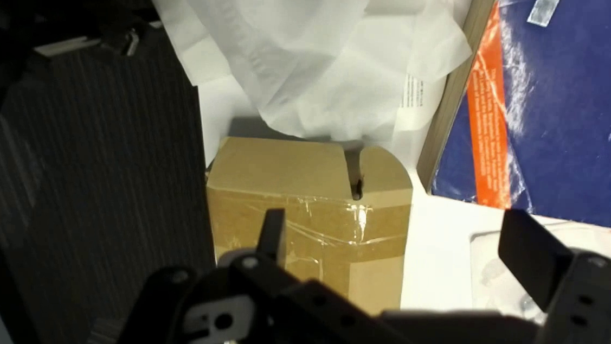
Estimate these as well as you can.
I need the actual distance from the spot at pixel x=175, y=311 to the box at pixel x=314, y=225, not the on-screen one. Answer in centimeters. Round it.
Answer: ~21 centimeters.
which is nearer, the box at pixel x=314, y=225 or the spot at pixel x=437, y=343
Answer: The spot at pixel x=437, y=343.
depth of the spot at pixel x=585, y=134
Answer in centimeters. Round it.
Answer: ~28 centimeters.
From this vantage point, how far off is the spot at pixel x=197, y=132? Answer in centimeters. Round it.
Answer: ~124 centimeters.
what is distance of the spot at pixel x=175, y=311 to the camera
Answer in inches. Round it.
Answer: ~4 inches.
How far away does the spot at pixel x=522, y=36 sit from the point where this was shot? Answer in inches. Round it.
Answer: ~10 inches.
